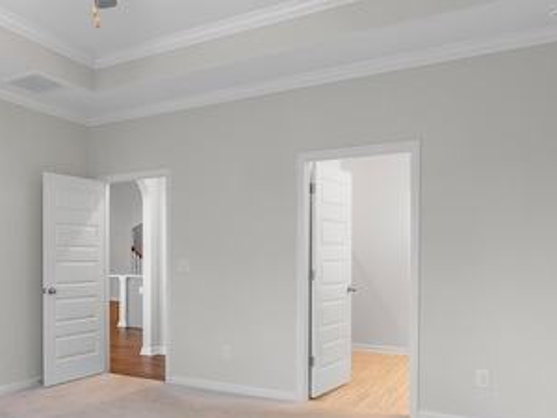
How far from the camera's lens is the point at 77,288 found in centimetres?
505

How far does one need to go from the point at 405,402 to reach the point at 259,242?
1857 millimetres

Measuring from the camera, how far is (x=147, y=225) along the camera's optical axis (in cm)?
672

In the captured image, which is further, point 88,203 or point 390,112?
point 88,203

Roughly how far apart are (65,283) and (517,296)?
148 inches

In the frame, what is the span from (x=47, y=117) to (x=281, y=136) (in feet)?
7.49

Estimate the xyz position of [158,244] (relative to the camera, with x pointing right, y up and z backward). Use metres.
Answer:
(-1.58, -0.46, -6.91)

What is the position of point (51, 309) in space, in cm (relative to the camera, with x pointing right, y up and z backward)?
(-214, -94, -473)

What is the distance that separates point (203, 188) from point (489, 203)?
2.32 metres

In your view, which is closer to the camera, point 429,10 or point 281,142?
point 429,10

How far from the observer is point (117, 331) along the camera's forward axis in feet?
27.5

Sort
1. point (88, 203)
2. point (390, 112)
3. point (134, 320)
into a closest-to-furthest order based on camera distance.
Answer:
point (390, 112)
point (88, 203)
point (134, 320)

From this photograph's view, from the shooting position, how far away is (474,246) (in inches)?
163

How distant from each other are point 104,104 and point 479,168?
327 cm

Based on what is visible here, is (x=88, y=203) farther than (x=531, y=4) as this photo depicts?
Yes

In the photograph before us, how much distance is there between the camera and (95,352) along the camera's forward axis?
523cm

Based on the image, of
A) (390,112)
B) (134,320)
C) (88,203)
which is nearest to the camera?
(390,112)

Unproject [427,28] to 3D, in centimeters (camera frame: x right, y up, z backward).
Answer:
(91, 113, -390)

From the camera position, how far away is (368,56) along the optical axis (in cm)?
436

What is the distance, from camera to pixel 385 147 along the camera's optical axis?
4460 millimetres

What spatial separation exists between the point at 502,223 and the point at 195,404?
2.65m

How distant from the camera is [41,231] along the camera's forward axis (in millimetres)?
4876

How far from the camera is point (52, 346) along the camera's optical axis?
4710 mm
